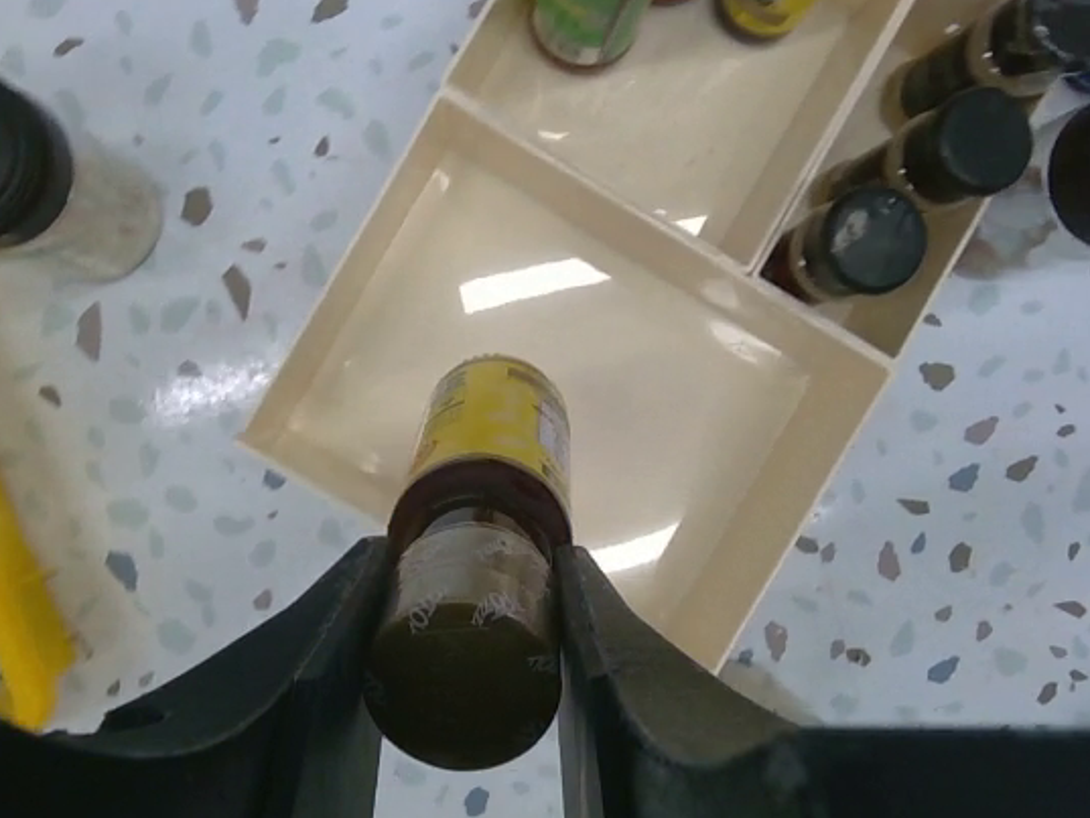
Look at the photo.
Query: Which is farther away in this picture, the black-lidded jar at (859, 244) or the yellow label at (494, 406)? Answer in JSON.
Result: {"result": "black-lidded jar"}
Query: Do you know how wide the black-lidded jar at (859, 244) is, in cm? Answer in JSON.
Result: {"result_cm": 3.7}
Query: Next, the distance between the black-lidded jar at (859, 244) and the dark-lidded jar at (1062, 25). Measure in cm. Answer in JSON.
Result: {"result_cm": 11.3}
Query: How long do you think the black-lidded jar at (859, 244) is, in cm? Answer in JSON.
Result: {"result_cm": 5.9}
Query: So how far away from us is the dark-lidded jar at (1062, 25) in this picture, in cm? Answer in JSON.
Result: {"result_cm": 29.4}
